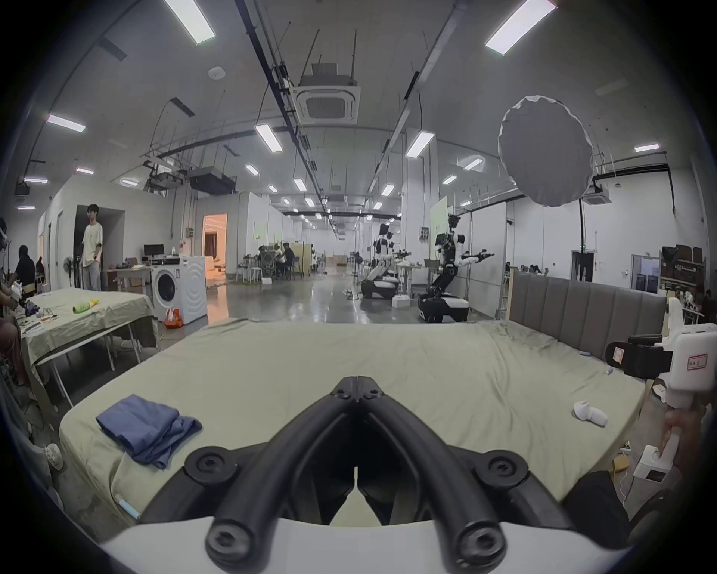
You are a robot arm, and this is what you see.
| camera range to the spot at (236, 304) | 3.53 metres |
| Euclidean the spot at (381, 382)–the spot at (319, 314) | 2.68 metres |
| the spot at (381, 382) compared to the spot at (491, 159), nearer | the spot at (381, 382) |
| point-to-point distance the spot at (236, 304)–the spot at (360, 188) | 7.48 metres |
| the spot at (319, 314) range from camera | 3.20 metres |
